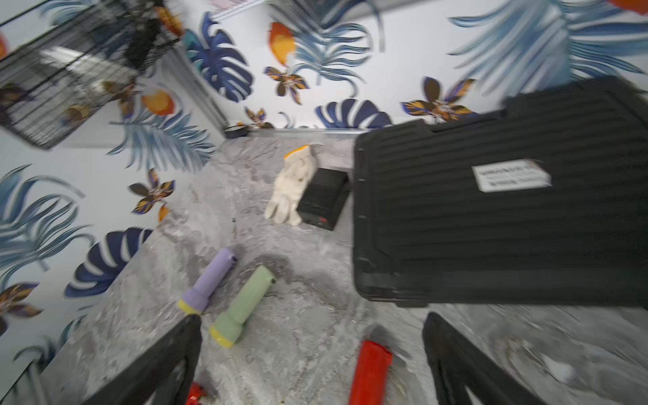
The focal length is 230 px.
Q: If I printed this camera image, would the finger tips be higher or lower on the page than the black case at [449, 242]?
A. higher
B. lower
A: B
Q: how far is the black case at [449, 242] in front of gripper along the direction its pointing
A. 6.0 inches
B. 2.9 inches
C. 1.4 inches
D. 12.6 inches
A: A
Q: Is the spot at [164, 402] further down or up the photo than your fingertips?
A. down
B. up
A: A
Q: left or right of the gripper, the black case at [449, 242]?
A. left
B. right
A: B
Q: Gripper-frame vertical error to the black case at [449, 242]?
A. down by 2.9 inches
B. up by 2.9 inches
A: A
